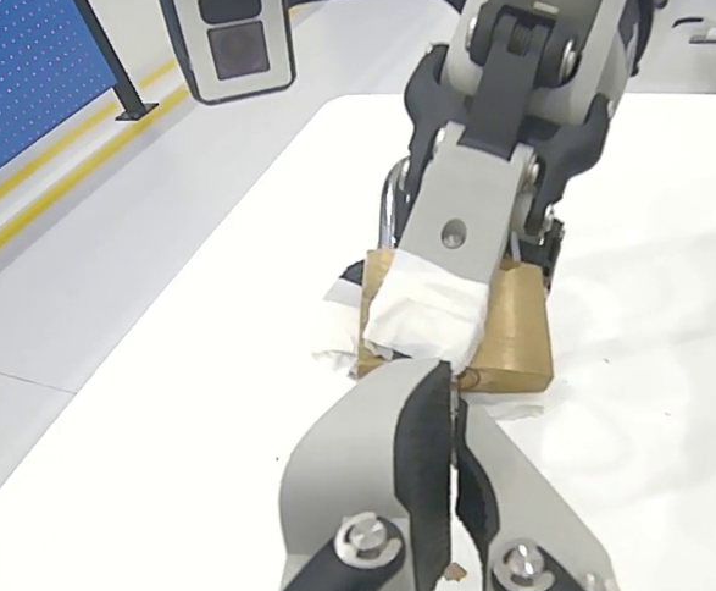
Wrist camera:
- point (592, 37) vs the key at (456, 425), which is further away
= point (592, 37)
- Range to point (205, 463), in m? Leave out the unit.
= 0.417
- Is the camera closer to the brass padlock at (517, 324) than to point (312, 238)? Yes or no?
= yes
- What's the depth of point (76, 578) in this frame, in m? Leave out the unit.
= 0.372
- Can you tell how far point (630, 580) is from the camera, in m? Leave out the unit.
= 0.271
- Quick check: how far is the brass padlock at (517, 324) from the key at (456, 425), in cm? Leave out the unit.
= 2.9
